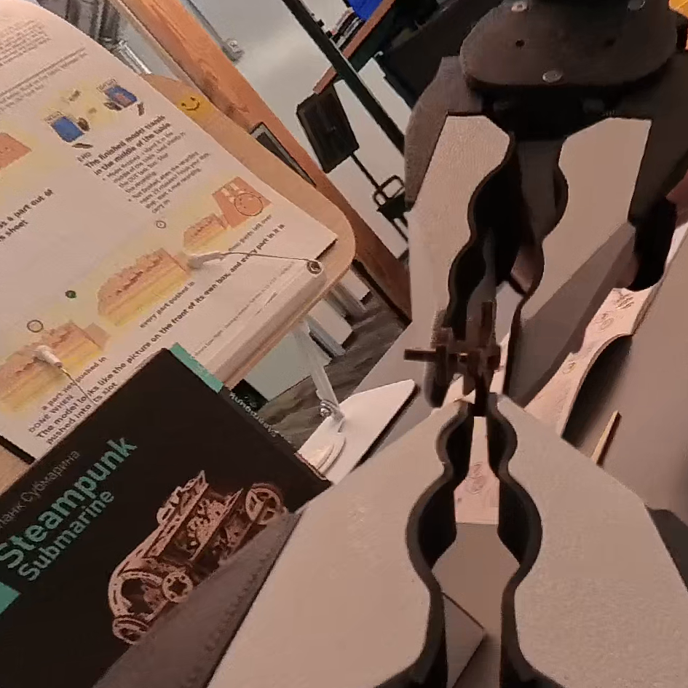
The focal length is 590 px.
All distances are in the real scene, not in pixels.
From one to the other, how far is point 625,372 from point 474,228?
0.191 meters

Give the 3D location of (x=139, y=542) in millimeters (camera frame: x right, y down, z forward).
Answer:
(-112, 119, 359)

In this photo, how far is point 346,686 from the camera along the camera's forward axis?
0.064 m

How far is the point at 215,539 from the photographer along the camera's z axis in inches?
14.86

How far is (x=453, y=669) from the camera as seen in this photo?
0.739 ft

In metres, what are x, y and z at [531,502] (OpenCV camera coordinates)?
(0.031, 0.026, 0.090)

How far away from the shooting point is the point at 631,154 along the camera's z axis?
174 mm

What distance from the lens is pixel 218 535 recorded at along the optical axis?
1.242 ft

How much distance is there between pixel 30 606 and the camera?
0.330 meters

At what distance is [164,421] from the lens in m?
0.383

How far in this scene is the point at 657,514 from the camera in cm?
8.2

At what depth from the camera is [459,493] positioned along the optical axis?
341 mm

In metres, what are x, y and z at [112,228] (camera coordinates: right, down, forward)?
(-0.161, -0.076, 0.521)
